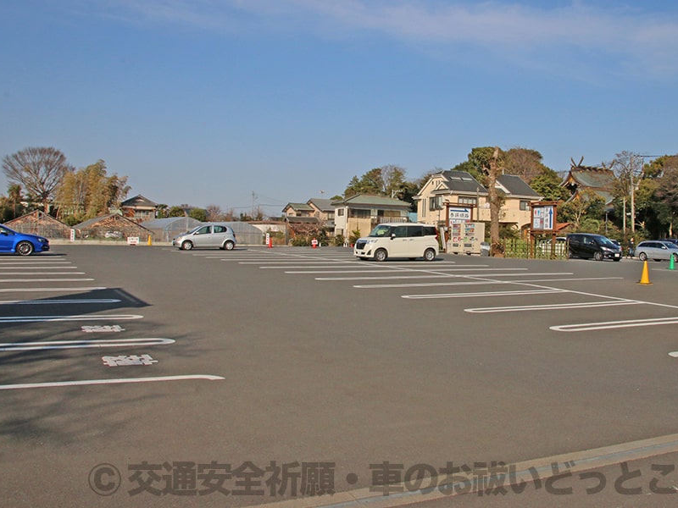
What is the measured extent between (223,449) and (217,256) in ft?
84.0

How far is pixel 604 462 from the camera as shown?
472 centimetres

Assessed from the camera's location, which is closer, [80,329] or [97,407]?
[97,407]

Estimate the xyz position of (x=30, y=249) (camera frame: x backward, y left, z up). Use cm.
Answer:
(-2739, 1369, 21)

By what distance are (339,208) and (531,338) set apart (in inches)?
2413

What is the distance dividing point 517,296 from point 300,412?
11250 millimetres

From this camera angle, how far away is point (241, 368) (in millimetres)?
7469

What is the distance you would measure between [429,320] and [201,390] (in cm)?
614

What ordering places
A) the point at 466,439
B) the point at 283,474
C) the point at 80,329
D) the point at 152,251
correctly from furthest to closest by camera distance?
the point at 152,251
the point at 80,329
the point at 466,439
the point at 283,474

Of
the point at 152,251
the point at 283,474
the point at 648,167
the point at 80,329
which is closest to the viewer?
the point at 283,474

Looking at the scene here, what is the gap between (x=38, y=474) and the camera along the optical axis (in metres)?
4.19

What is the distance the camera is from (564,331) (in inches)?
429

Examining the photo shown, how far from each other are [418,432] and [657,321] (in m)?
8.98

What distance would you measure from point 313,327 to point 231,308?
8.37ft

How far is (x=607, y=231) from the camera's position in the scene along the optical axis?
5337cm

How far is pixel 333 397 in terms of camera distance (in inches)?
250

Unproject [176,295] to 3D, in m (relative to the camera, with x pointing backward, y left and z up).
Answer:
(-14.24, 3.76, -0.97)

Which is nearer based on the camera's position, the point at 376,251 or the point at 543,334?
the point at 543,334

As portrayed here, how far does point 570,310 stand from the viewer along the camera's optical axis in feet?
44.7

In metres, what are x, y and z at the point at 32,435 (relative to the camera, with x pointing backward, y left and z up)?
(-4.92, 2.45, -1.45)

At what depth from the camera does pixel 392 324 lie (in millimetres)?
11095

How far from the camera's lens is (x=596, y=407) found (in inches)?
246

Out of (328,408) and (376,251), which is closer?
(328,408)
